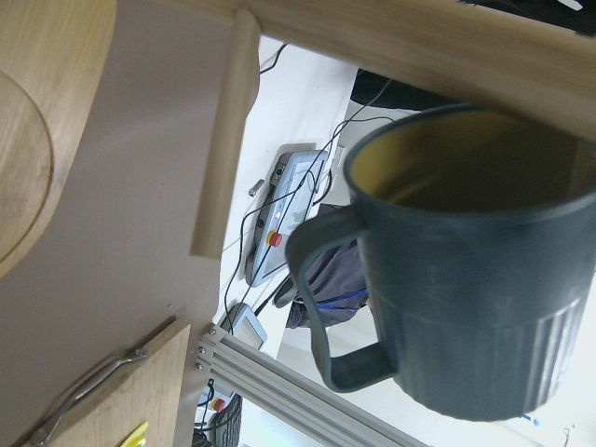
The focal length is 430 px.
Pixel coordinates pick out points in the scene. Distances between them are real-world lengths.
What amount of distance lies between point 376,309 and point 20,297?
8.88 inches

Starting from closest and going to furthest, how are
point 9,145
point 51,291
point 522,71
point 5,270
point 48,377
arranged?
point 522,71
point 9,145
point 5,270
point 51,291
point 48,377

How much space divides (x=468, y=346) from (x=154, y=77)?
0.254 metres

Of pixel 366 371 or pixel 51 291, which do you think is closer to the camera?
pixel 366 371

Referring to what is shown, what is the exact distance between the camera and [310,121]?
2.942 ft

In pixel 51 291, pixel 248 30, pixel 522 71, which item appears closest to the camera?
pixel 522 71

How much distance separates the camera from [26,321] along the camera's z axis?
0.278 meters

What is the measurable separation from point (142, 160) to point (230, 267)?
0.526 m

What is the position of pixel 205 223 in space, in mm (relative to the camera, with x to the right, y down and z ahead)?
(-28, -1, 130)

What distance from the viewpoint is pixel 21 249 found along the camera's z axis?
0.799 feet

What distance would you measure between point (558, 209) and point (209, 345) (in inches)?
19.28

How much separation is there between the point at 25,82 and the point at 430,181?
0.190 m

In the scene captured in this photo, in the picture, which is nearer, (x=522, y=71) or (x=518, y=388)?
(x=522, y=71)

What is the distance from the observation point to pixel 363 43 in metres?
0.132

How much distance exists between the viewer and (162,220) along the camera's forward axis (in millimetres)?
370

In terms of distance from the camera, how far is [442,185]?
162 millimetres

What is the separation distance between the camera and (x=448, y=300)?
0.437 feet

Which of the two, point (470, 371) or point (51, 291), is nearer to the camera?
point (470, 371)

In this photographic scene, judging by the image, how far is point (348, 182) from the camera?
0.457 ft

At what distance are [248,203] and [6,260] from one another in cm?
54.5

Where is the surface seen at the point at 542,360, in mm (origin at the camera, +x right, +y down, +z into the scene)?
(82, 45, 145)

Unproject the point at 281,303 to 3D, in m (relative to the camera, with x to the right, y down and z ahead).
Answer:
(-0.048, 0.218, 1.227)

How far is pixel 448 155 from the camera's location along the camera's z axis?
15.7 cm
